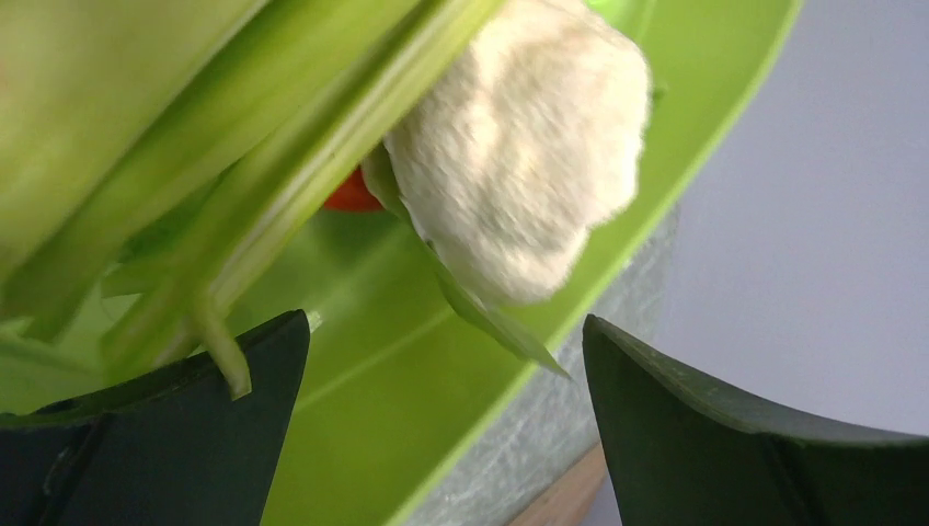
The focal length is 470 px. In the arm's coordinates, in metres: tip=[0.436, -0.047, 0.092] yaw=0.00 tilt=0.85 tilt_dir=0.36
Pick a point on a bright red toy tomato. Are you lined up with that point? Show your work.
Bright red toy tomato: pixel (350, 199)
Going straight down, the gripper lands at: (327, 242)
Gap right in the picture ~ 0.002 m
Gap up in the picture ~ 0.025 m
Picture right, in the arm's axes = (cos(yaw), sin(yaw)) = (cos(0.00), sin(0.00)) = (1.000, 0.000)
Picture up, in the arm's axes = (-sin(yaw), cos(yaw)) = (0.000, 1.000)
Move = gap right * picture right + gap up * picture up = 0.002 * (1.000, 0.000) + 0.025 * (0.000, 1.000) = (0.002, 0.025) m
Goal = tip + move = (0.436, -0.047) + (0.002, 0.025) = (0.438, -0.022) m
Distance to move = sqrt(0.002**2 + 0.025**2) = 0.025 m
Lined up (within 0.02 m)? 0.025 >= 0.02, so no
